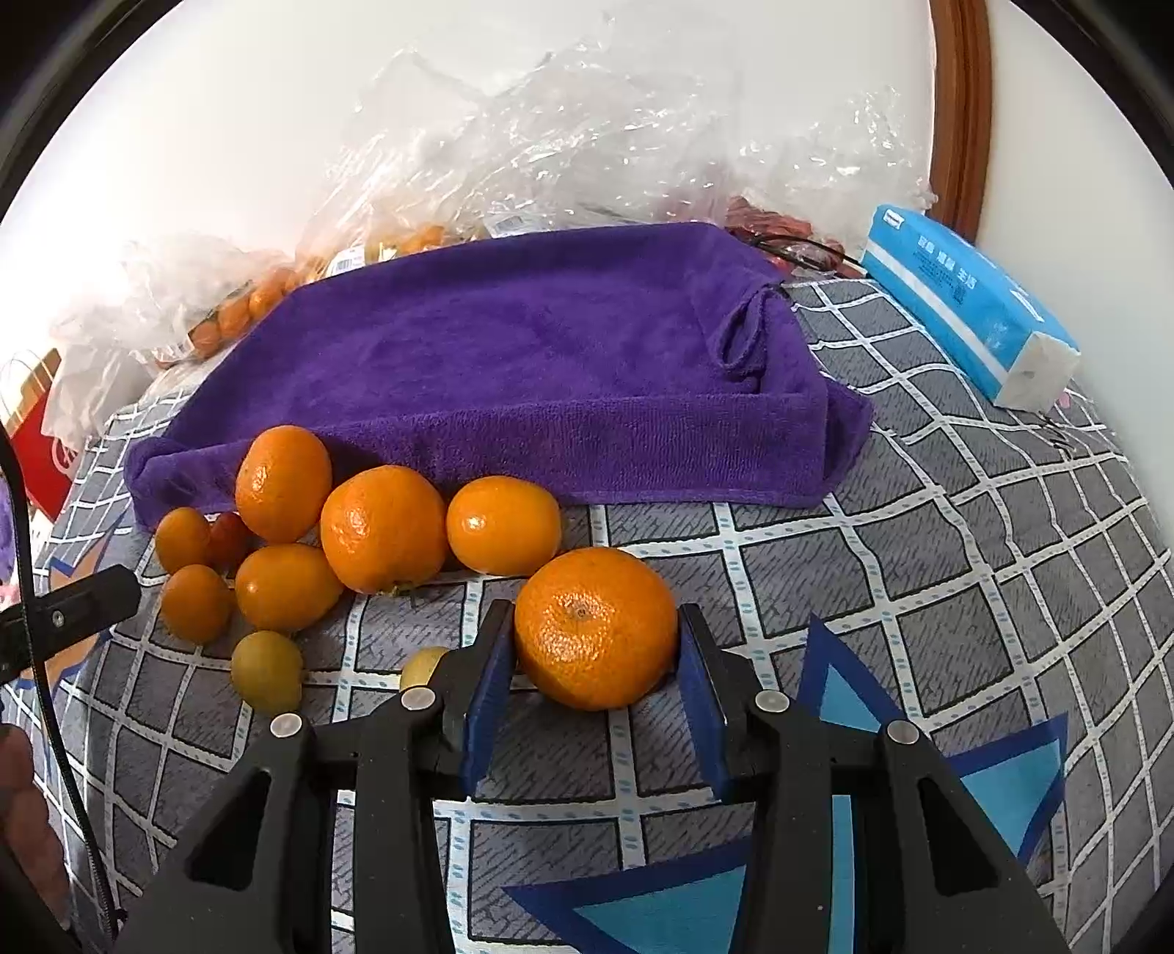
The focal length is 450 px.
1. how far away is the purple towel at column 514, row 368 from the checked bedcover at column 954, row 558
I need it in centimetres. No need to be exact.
21
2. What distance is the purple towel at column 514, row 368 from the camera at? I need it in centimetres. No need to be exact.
21
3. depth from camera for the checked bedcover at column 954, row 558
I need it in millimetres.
116
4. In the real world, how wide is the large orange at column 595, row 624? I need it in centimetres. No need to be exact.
4
